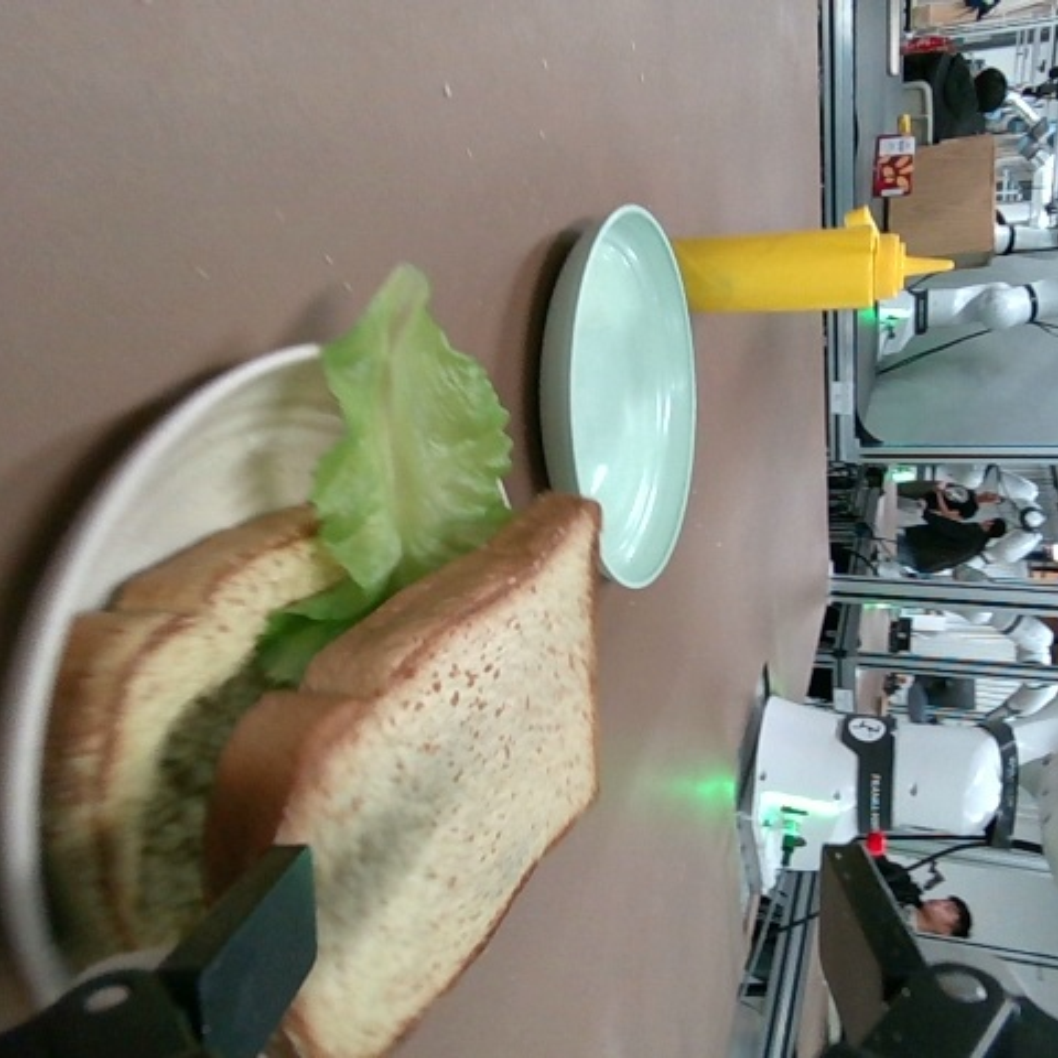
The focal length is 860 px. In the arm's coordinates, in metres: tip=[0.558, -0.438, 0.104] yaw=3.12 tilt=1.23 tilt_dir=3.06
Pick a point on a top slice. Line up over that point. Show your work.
Top slice: at (448, 785)
Going straight down, the gripper lands at: (369, 825)
Gap right in the image ≈ 0.029 m
Gap up in the image ≈ -0.002 m
Image right, in the arm's axes = (cos(yaw), sin(yaw)) = (cos(3.12), sin(3.12)) = (-1.000, 0.022)
Image up, in the arm's axes = (-sin(yaw), cos(yaw)) = (-0.022, -1.000)
Move = gap right × image right + gap up × image up = 0.029 × (-1.000, 0.022) + (-0.002) × (-0.022, -1.000) = (-0.029, 0.003) m
New position = tip + move = (0.558, -0.438) + (-0.029, 0.003) = (0.529, -0.435) m
Length of the move = √((-0.029)² + 0.003²) = 0.029 m
Already lined up (within 0.02 m)? 0.029 ≥ 0.02, so no
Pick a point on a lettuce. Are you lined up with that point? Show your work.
Lettuce: at (402, 457)
Going straight down, the gripper lands at: (369, 825)
Gap right in the image ≈ 0.061 m
Gap up in the image ≈ 0.074 m
Image right, in the arm's axes = (cos(yaw), sin(yaw)) = (cos(3.12), sin(3.12)) = (-1.000, 0.022)
Image up, in the arm's axes = (-sin(yaw), cos(yaw)) = (-0.022, -1.000)
Move = gap right × image right + gap up × image up = 0.061 × (-1.000, 0.022) + 0.074 × (-0.022, -1.000) = (-0.063, -0.073) m
New position = tip + move = (0.558, -0.438) + (-0.063, -0.073) = (0.495, -0.511) m
Length of the move = √((-0.063)² + (-0.073)²) = 0.096 m
Lined up (within 0.02 m)? 0.096 ≥ 0.02, so no
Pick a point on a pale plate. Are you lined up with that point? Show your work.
Pale plate: at (175, 481)
Going straight down, the gripper lands at: (369, 825)
Gap right in the image ≈ 0.011 m (measured parallel to the ground, though from here the point appears left of the landing spot)
Gap up in the image ≈ 0.071 m
Image right, in the arm's axes = (cos(yaw), sin(yaw)) = (cos(3.12), sin(3.12)) = (-1.000, 0.022)
Image up, in the arm's axes = (-sin(yaw), cos(yaw)) = (-0.022, -1.000)
Move = gap right × image right + gap up × image up = 0.011 × (-1.000, 0.022) + 0.071 × (-0.022, -1.000) = (-0.013, -0.071) m
New position = tip + move = (0.558, -0.438) + (-0.013, -0.071) = (0.545, -0.509) m
Length of the move = √((-0.013)² + (-0.071)²) = 0.072 m
Lined up (within 0.02 m)? 0.072 ≥ 0.02, so no
